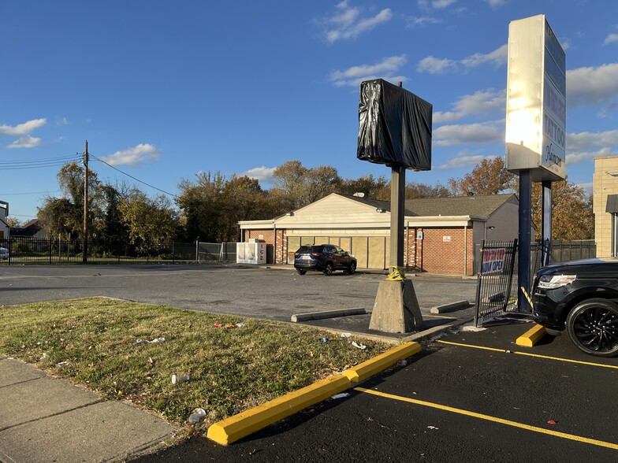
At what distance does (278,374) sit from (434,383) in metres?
1.78

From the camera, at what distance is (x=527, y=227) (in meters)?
9.80

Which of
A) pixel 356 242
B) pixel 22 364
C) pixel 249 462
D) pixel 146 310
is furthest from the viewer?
pixel 356 242

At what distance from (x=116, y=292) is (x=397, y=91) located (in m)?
10.9

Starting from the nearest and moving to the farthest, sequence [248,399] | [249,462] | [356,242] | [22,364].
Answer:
1. [249,462]
2. [248,399]
3. [22,364]
4. [356,242]

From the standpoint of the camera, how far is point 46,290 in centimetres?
1472

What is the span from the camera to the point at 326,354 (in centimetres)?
609

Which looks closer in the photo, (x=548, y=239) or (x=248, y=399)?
(x=248, y=399)

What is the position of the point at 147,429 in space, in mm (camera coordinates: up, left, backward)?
(-1680, 1366, -3873)

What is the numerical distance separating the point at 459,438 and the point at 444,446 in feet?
0.77

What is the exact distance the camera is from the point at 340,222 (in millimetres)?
31938

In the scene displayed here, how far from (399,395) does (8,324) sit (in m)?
7.07

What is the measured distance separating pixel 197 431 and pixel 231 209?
4655 cm

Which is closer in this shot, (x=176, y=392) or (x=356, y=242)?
(x=176, y=392)

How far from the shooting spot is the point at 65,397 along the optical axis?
461 centimetres

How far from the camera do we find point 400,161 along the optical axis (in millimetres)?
7875

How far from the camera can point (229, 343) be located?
662cm

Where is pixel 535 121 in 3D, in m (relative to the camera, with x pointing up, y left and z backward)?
(2.31, -4.76, -9.61)

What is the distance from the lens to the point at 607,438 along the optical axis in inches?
150

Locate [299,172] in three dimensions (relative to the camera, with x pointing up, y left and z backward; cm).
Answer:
(806, 124, -6275)

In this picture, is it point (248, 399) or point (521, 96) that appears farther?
point (521, 96)

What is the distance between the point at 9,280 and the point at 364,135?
17.0 m

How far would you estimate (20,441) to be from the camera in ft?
12.0
